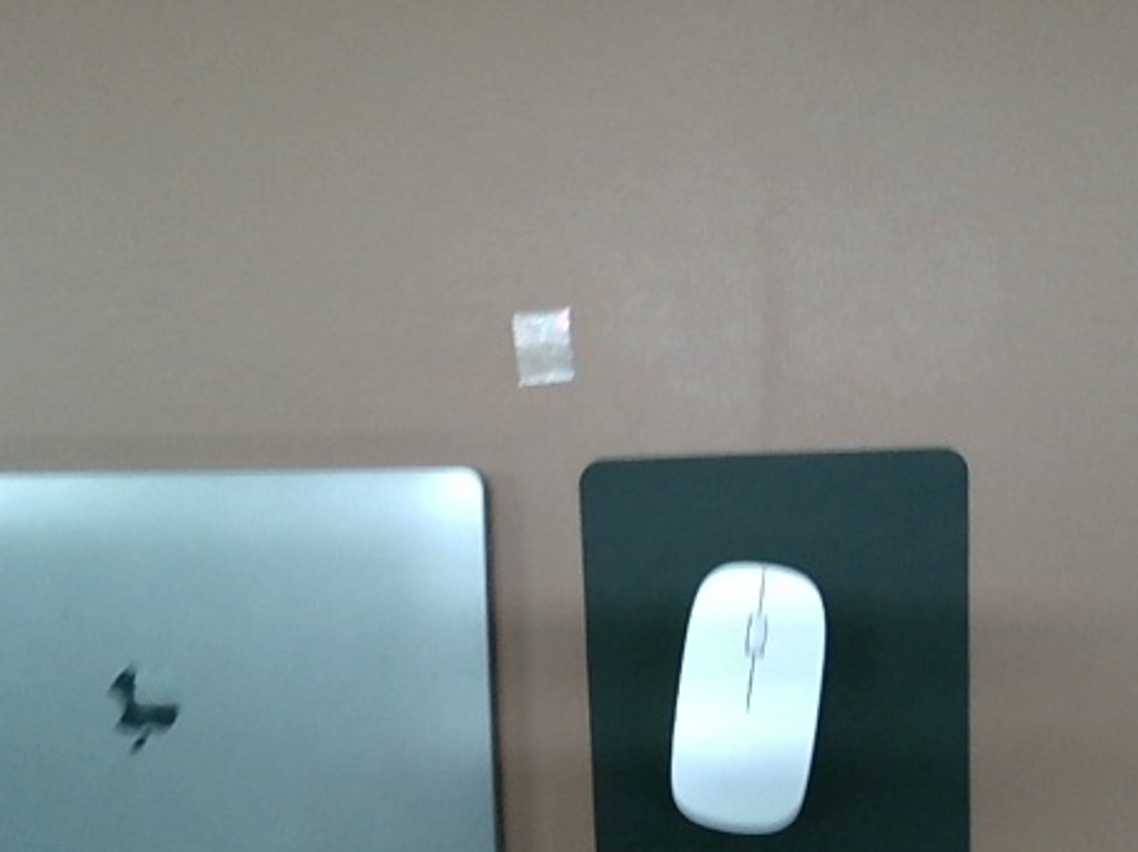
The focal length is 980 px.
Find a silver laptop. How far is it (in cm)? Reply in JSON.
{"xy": [179, 695], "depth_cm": 42.3}
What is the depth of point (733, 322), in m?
0.405
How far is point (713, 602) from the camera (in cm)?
40.7
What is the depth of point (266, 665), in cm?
42.0
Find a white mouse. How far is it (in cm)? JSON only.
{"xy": [758, 620], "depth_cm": 39.9}
